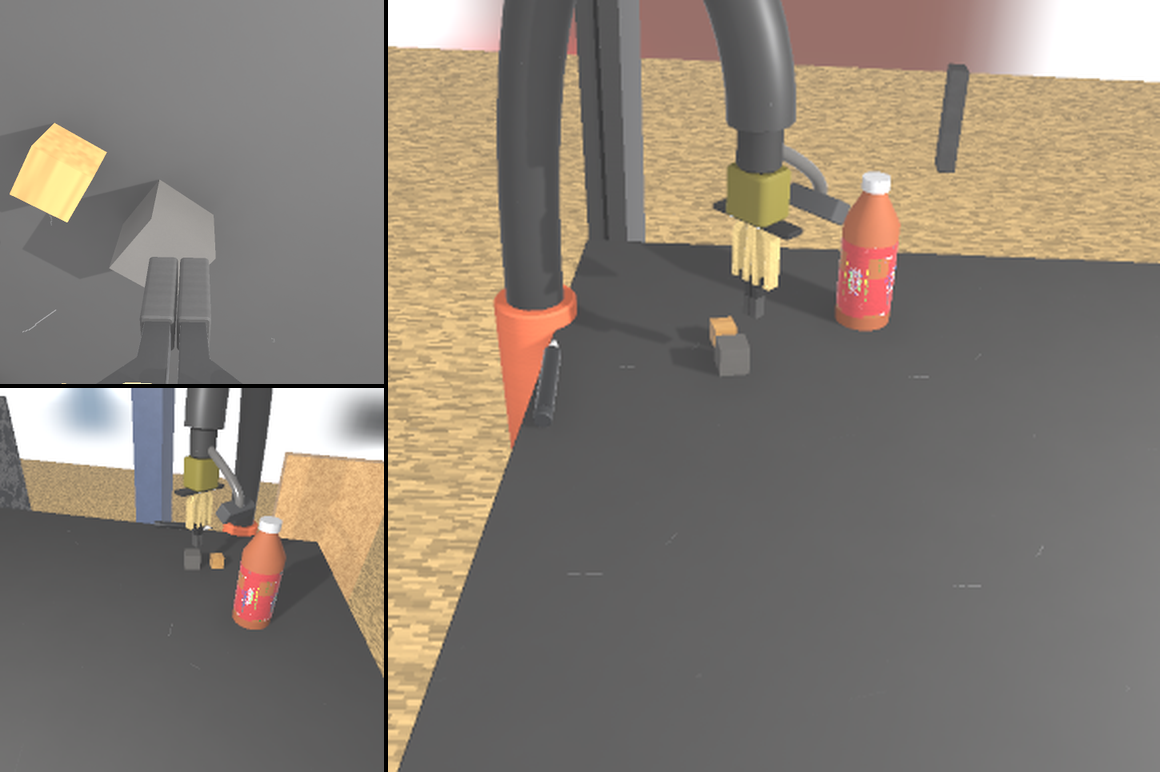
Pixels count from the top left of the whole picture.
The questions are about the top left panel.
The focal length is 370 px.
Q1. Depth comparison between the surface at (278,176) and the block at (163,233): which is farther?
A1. The surface at (278,176) is the farther one.

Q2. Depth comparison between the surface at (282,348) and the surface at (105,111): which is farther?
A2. The surface at (282,348) is the farther one.

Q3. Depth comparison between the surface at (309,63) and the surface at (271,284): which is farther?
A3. The surface at (271,284) is the farther one.

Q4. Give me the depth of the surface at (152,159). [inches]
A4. Roughly 6.3 inches from the viewpoint.

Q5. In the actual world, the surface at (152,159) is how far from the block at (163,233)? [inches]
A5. approx 1.4 inches

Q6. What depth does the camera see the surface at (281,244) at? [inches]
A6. Close to 7.1 inches.

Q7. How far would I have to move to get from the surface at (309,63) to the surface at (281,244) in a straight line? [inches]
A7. It comes to 3.4 inches.

